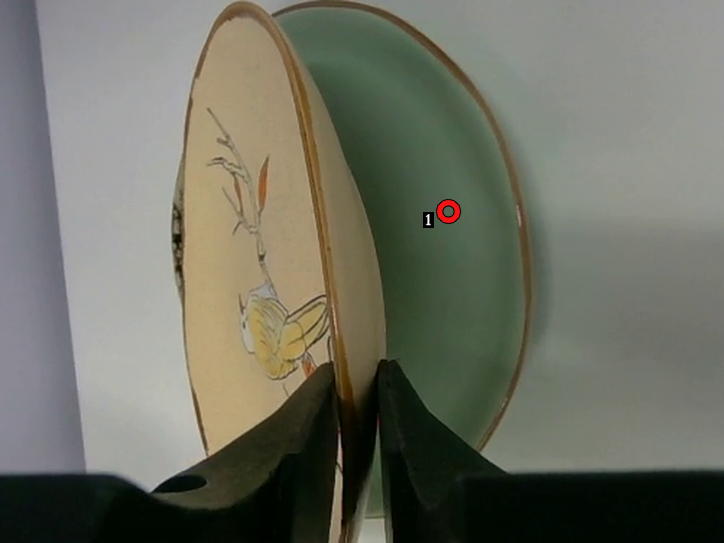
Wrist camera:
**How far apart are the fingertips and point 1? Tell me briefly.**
Around 6.8 centimetres, I'd say.

